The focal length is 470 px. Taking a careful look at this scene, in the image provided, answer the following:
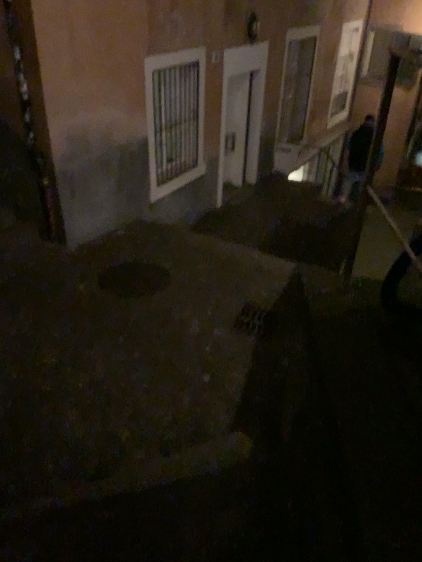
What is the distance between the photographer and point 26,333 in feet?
13.0

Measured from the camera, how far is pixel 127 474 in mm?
2688

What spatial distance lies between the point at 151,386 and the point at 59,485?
100 centimetres

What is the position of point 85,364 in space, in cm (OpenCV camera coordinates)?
(-97, 70, 365)

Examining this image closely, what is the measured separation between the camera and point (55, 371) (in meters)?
3.56

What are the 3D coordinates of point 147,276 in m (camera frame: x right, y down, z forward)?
(-0.66, 0.02, 4.92)

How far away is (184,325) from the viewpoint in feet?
13.7

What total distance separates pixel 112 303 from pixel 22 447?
67.7 inches

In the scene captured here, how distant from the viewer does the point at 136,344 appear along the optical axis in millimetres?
3896

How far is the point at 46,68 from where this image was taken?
14.5 ft

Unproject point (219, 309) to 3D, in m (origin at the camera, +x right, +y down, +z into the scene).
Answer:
(0.09, 0.33, 4.43)

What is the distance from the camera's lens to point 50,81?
14.8 feet

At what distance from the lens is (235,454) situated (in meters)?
2.64

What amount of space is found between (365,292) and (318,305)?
23 centimetres

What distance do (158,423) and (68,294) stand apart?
1.90 metres

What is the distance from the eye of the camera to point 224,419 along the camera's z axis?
3.16 metres
